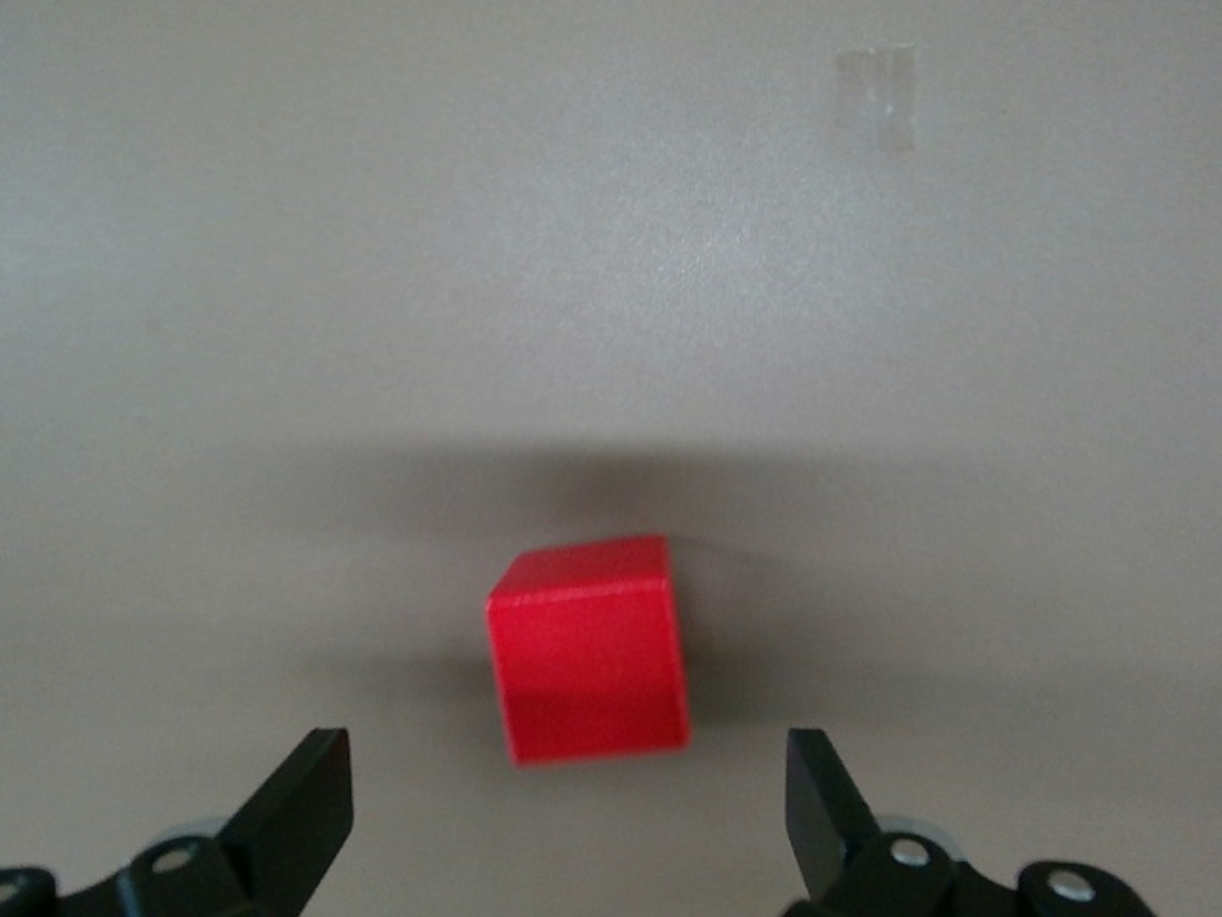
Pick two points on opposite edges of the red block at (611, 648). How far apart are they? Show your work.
Real size ≈ 4.8 cm
Edges: (493, 664), (680, 640)
Apparent size = √((680 − 493)² + (664 − 640)²) = 189 px
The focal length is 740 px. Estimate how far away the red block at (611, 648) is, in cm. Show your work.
Depth = focal length × real size / apparent size = 740 × 4.8 / 189 = 18.8 cm
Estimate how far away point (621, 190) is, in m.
0.220
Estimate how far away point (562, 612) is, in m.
0.187
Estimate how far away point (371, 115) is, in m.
0.221
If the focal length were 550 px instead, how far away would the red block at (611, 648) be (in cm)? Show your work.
Depth = focal length × real size / apparent size = 550 × 4.8 / 189 = 14.0 cm
